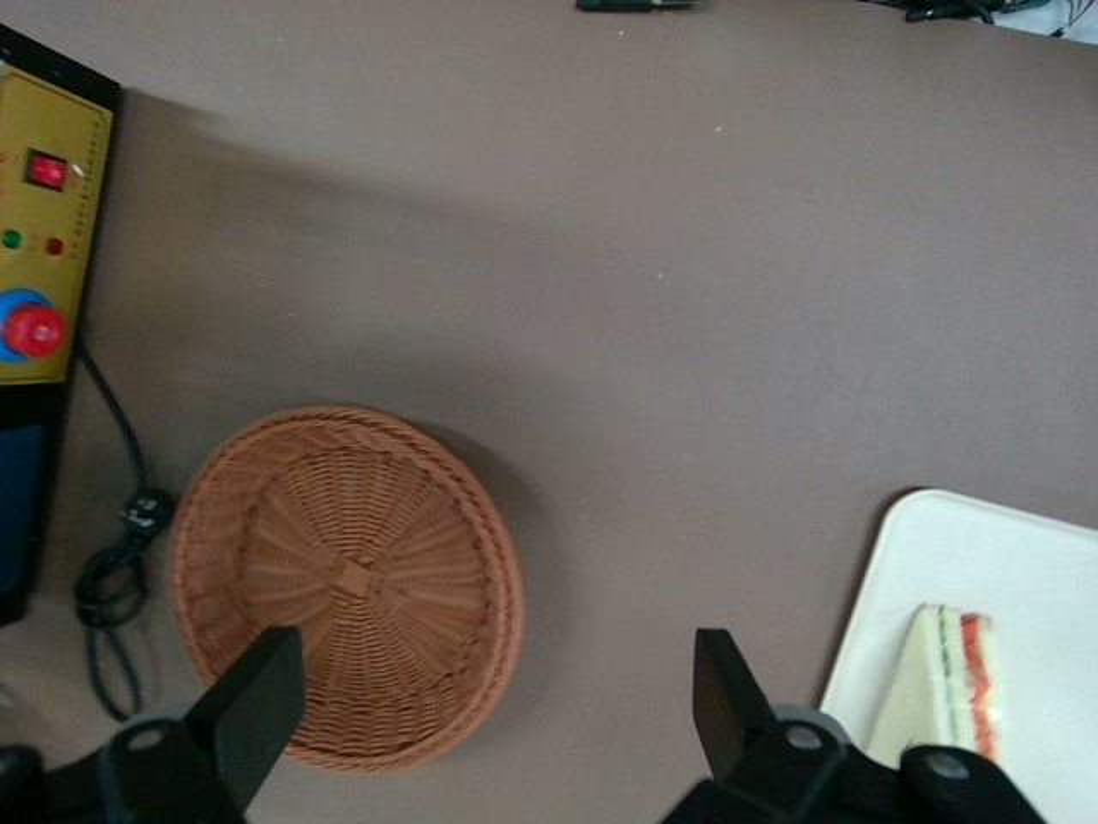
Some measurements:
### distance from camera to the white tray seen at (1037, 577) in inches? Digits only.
19.0

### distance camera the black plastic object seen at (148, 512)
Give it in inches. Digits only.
22.1

